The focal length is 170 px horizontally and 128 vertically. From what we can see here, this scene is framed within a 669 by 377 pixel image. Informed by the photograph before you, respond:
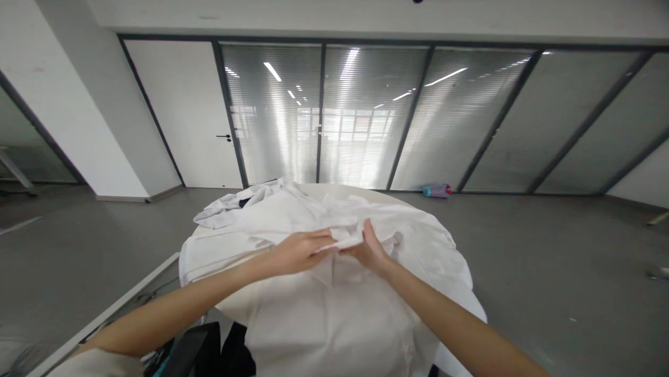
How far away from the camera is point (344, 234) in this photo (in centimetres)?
36.6

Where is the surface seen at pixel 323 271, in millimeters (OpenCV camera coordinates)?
(-24, 231, 353)

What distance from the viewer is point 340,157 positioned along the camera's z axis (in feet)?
16.770

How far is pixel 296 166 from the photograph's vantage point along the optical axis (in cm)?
551.6

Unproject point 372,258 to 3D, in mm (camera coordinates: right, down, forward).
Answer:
(73, 183, 346)

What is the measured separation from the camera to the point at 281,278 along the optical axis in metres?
0.331

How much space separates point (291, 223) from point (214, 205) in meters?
0.422

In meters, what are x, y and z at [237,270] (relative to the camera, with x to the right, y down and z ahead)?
(-0.150, 0.166, 0.244)

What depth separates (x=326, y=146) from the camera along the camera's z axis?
16.252 feet

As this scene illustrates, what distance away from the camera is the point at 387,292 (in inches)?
13.33

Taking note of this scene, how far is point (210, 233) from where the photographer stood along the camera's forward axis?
1.472 ft

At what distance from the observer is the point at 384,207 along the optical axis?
0.677m

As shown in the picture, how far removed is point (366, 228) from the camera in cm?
36.6
